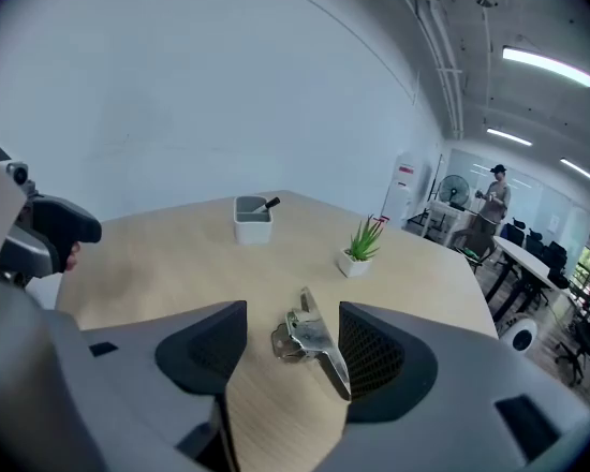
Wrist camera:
Q: Can you tell if pixel x=153, y=168 is closer to the camera than pixel x=328, y=76? Write 1 for yes and 0 for no.
A: 1
Q: Work out how far pixel x=323, y=269 is from the camera's viewpoint.
A: 35.3cm
Q: what's the real distance pixel x=323, y=269 to pixel x=328, y=76
A: 130.2cm
Q: Let me check the distance from pixel x=220, y=121 to pixel x=437, y=207.
A: 330.1cm
Q: Of pixel x=437, y=207 and pixel x=271, y=270, which is a longer way from the camera?
A: Pixel x=437, y=207
